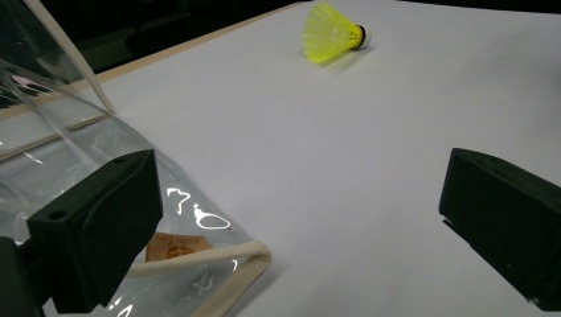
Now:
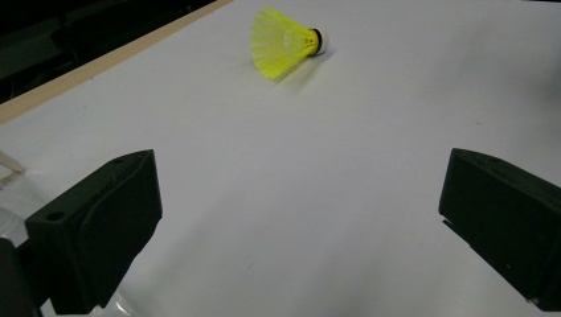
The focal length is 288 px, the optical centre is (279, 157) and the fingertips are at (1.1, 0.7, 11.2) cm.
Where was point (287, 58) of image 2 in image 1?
[332, 48]
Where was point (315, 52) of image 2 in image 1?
[358, 45]
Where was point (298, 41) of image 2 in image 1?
[344, 34]
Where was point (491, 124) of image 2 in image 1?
[515, 109]
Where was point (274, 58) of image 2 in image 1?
[321, 48]
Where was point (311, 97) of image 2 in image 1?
[351, 78]
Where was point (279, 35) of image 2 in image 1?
[329, 28]
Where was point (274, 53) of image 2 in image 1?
[322, 44]
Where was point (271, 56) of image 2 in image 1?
[319, 46]
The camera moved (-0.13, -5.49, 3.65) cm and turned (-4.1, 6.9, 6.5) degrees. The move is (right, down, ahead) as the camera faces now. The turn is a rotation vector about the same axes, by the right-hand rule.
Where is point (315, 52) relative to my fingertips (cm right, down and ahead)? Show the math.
Match in image 1: (358, 45)
Lens distortion: small
Corrected for the turn = (358, 45) rotated by (4.1, -6.9, -6.5) degrees = (309, 17)
Parallax in y = 17 − 52 = -35 px
Pixels from centre = 17 − 157 = -140 px
Depth = (focal length × move down − pixels from centre × move ahead) / parallax = (288 × (-5.49) − (-140) × 3.65) / (-35) = (-1581.12 − (-511)) / (-35) = -1070.12 / (-35) = 30.6 cm
Right of the camera ≈ 3.9 cm
Down from the camera ≈ -11.3 cm
Offset = (right, down, depth) − fingertips = (3.9, -11.3, 30.6) − (1.1, 0.7, 11.2) = (2.8, -12.0, 19.4) cm
Between the fingers? no
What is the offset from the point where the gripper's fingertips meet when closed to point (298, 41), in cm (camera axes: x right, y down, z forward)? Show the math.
Match in image 1: (344, 34)
Lens distortion: small
Corrected for the turn = (344, 34) rotated by (4.1, -6.9, -6.5) degrees = (294, 6)
Parallax in y = 6 − 41 = -35 px
Pixels from centre = 6 − 157 = -151 px
Depth = (focal length × move down − pixels from centre × move ahead) / parallax = (288 × (-5.49) − (-151) × 3.65) / (-35) = (-1581.12 − (-551.15)) / (-35) = -1029.97 / (-35) = 29.4 cm
Right of the camera ≈ 2.0 cm
Down from the camera ≈ -12.0 cm
Offset = (right, down, depth) − fingertips = (2.0, -12.0, 29.4) − (1.1, 0.7, 11.2) = (0.9, -12.7, 18.2) cm
Between the fingers? no
